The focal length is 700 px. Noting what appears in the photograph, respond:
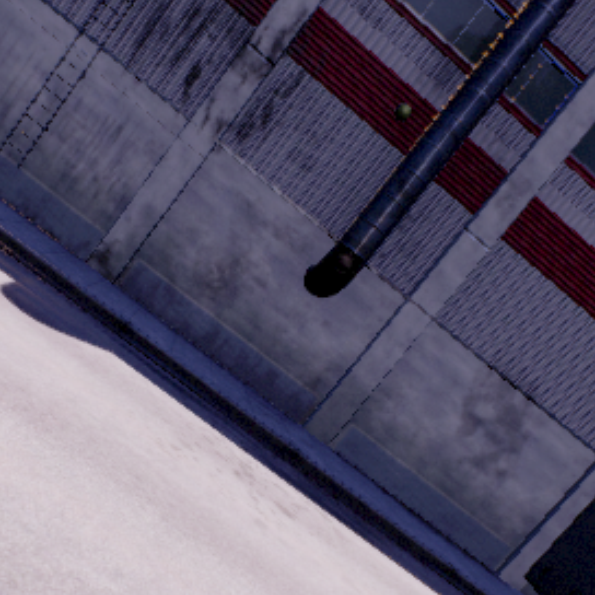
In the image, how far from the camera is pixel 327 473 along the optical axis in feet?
54.0

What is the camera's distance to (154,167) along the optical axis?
20002 mm

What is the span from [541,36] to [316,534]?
14.1 meters

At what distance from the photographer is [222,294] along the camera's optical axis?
2048 cm

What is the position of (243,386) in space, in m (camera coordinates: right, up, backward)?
(-1.61, -2.64, -19.97)

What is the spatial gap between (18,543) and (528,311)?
1896 cm

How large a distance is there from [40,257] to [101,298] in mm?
1719

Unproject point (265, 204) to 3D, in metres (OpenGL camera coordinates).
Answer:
(-1.00, 2.51, -20.49)

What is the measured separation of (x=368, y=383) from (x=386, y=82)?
8.49m

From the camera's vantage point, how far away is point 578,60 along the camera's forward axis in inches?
843

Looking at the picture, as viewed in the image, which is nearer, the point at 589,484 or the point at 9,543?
the point at 9,543

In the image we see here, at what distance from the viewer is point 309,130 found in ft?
67.3

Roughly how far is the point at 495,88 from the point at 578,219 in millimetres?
5055

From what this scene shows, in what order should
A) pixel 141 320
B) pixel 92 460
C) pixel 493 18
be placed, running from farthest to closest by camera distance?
pixel 493 18, pixel 141 320, pixel 92 460

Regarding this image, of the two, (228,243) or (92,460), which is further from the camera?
(228,243)

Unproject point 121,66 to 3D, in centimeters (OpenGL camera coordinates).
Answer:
(-490, 616, -1971)

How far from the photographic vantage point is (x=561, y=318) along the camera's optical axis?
21913 millimetres

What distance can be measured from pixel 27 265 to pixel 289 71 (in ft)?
31.3

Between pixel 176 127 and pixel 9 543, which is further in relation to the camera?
pixel 176 127

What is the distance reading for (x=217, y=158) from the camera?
20.2 metres

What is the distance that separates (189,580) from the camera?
6666 mm

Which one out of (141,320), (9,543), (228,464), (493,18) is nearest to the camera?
(9,543)

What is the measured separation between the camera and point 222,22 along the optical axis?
788 inches
